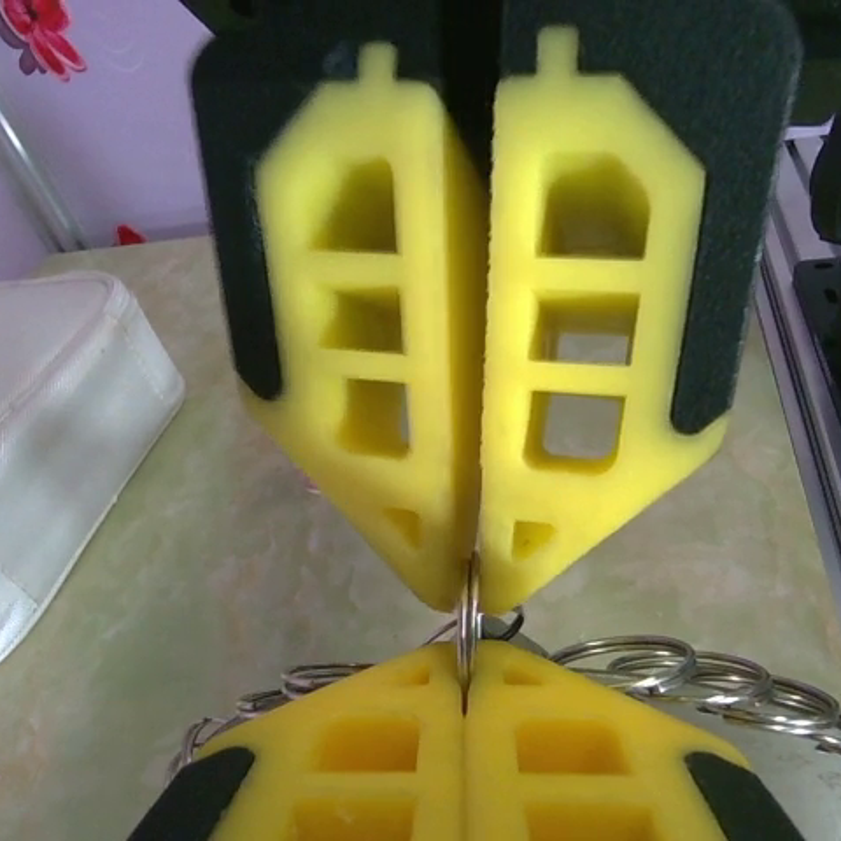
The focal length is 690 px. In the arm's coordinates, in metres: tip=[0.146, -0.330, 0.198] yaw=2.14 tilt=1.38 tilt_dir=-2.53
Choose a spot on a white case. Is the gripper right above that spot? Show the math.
White case: at (39, 386)
Where the gripper would land: (465, 635)
Gap right in the picture ≈ -0.261 m
Gap up in the picture ≈ 0.238 m
Picture right, in the arm's axes = (cos(yaw), sin(yaw)) = (cos(2.14), sin(2.14)) = (-0.539, 0.842)
Picture up, in the arm's axes = (-sin(yaw), cos(yaw)) = (-0.842, -0.539)
Move = gap right * picture right + gap up * picture up = -0.261 * (-0.539, 0.842) + 0.238 * (-0.842, -0.539) = (-0.060, -0.348) m
New position = tip + move = (0.146, -0.330) + (-0.060, -0.348) = (0.086, -0.678) m
Length of the move = sqrt((-0.060)^2 + (-0.348)^2) = 0.353 m
Lined up (within 0.02 m)? 0.353 >= 0.02, so no
